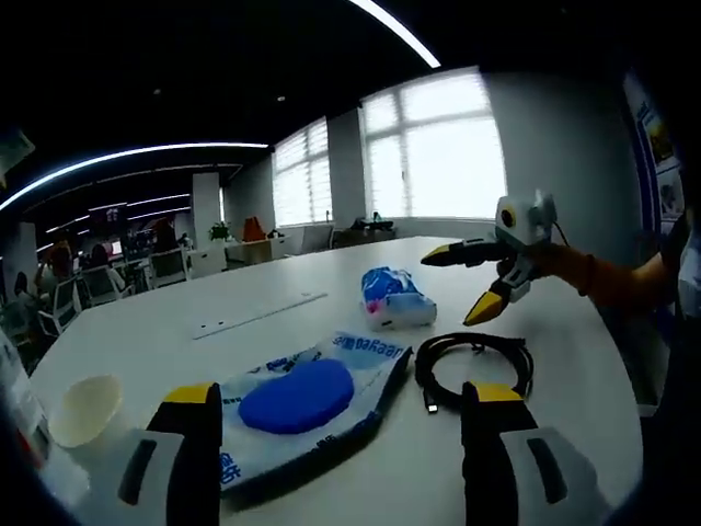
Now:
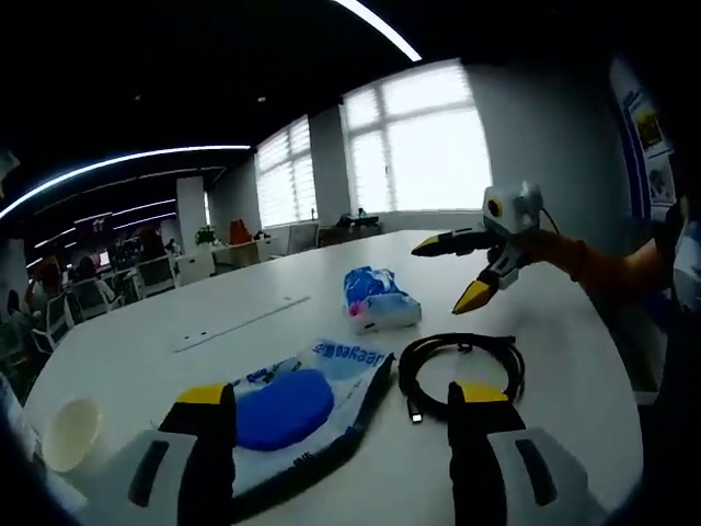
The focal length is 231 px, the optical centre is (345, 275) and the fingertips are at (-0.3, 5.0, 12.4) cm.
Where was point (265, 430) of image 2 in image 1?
[286, 414]
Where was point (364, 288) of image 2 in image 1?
[383, 287]
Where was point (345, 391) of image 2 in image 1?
[366, 380]
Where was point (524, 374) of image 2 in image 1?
[532, 372]
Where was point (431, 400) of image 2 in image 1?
[446, 391]
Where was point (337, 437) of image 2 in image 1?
[359, 422]
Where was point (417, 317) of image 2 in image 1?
[433, 317]
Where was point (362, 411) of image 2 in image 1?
[382, 398]
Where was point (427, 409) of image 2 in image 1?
[442, 401]
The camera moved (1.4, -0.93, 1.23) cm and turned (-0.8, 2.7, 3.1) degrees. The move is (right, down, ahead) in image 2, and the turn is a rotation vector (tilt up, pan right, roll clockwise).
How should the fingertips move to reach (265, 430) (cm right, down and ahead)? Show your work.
Match in image 1: (286, 414)
Lens distortion: too large to triangulate
Depth ≈ 13.6 cm
Right of the camera ≈ -6.0 cm
Down from the camera ≈ 11.5 cm
Offset = (right, down, depth) - fingertips = (-6.0, 11.5, 13.6) - (-0.3, 5.0, 12.4) = (-5.7, 6.5, 1.2) cm
Between the fingers? no
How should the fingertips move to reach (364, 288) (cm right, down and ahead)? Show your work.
Match in image 1: (383, 287)
Lens distortion: small
With the camera's turn undone = (383, 287) rotated by (0.8, -2.7, -3.1) degrees = (372, 282)
Shift in x = 372 - 364 = 8 px, too small to triangulate
Depth ≈ 34.6 cm
Right of the camera = (x - centre x) · depth / focal length = (364 - 345) · 34.6 / 231 = 2.8 cm
Down from the camera = (y - centre y) · depth / focal length = (288 - 275) · 34.6 / 231 = 1.9 cm
Offset = (right, down, depth) - fingertips = (2.8, 1.9, 34.6) - (-0.3, 5.0, 12.4) = (3.1, -3.1, 22.2) cm
Between the fingers? no
